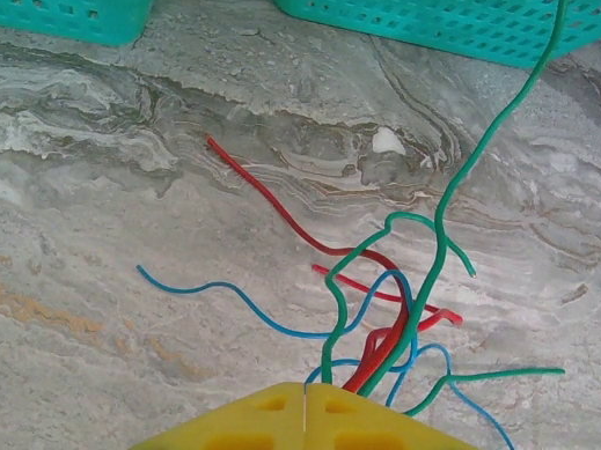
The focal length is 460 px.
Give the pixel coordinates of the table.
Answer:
(95, 249)

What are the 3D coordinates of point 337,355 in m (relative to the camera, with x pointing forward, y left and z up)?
(0.221, -0.018, -0.064)

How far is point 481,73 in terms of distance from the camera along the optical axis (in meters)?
0.314

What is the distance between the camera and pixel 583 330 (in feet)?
0.882

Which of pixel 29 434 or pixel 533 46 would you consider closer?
pixel 29 434

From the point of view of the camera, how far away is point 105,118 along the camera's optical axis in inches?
8.91

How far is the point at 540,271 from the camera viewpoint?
0.898ft

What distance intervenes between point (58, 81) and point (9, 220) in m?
0.075

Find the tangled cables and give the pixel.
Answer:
(389, 332)

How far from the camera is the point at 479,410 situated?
233 millimetres

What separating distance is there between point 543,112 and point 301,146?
0.608 ft

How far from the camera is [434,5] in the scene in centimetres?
25.4

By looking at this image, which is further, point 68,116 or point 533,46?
point 533,46

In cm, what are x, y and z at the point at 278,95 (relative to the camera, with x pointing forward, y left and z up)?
(26.0, 1.3, 7.4)

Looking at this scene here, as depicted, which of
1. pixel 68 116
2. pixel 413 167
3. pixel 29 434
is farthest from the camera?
pixel 413 167

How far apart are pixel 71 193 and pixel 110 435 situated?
109 millimetres

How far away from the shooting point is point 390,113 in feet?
0.916

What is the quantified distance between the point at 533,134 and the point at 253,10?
0.660 ft

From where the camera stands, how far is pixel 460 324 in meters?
0.246
